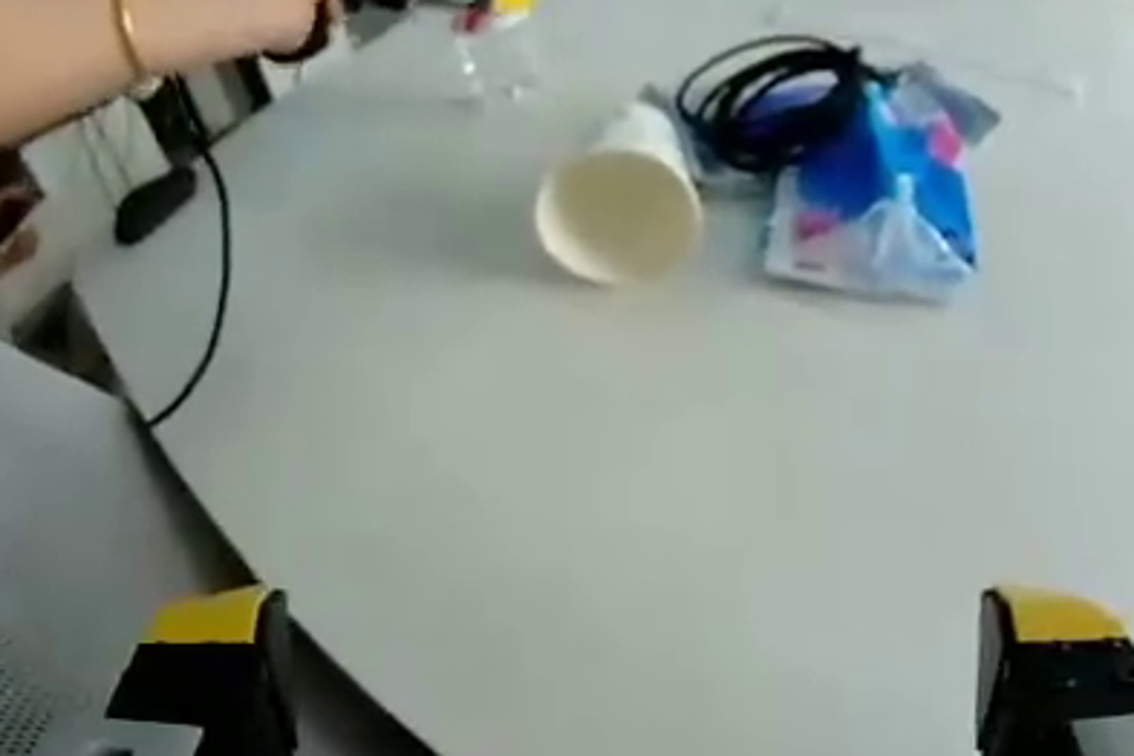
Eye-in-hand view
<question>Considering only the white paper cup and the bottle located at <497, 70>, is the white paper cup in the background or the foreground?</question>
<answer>the foreground</answer>
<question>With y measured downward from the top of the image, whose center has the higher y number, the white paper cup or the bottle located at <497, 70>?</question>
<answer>the white paper cup</answer>
